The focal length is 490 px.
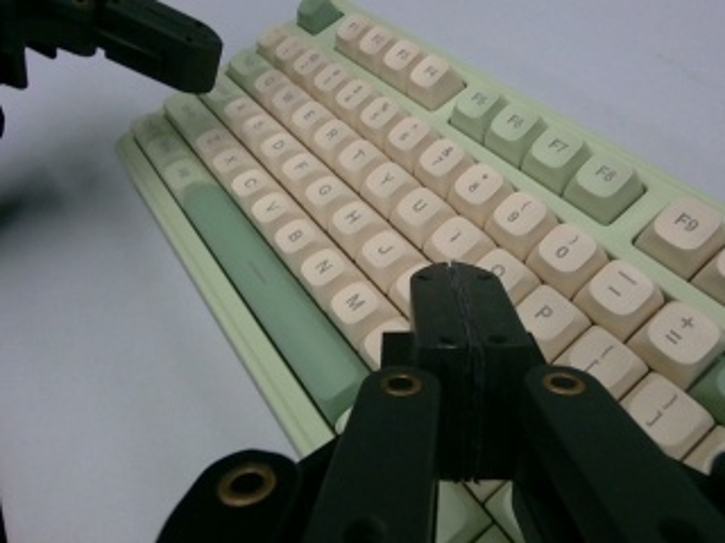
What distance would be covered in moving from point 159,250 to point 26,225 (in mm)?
89

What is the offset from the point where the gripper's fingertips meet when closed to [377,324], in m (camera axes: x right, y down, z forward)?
(-0.014, 0.007, 0.035)

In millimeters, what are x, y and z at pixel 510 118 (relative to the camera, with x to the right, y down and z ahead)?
(51, -53, 166)

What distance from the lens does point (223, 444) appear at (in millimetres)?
169

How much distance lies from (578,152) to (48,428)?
21.1 centimetres

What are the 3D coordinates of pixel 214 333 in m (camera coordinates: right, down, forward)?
(-0.057, 0.024, 0.197)

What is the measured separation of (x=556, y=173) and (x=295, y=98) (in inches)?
4.71

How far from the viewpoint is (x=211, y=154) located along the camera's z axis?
21.4 cm

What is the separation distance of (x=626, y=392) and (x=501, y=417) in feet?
0.202

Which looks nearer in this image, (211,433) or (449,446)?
(449,446)

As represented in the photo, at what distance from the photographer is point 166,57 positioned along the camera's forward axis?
0.634ft

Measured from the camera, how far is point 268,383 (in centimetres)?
15.5

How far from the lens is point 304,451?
0.140 m

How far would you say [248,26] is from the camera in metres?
0.331

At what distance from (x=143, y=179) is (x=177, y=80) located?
0.052m

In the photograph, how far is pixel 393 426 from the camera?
0.062 metres

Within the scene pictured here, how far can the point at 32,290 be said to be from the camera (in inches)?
9.35

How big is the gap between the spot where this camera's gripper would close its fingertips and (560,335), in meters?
0.038

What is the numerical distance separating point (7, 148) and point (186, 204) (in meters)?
0.190

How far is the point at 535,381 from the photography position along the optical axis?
6.8 centimetres

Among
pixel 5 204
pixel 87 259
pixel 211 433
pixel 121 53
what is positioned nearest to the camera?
pixel 211 433

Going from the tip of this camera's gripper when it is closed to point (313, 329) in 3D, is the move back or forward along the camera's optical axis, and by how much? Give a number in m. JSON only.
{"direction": "forward", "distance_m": 0.042}

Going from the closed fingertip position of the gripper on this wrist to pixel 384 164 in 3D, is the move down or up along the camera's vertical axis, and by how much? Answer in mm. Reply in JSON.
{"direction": "up", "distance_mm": 48}

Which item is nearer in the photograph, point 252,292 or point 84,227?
point 252,292

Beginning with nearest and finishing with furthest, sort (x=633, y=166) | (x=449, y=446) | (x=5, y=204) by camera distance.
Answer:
1. (x=449, y=446)
2. (x=633, y=166)
3. (x=5, y=204)

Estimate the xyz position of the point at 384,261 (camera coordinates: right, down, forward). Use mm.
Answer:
(7, -3, 156)
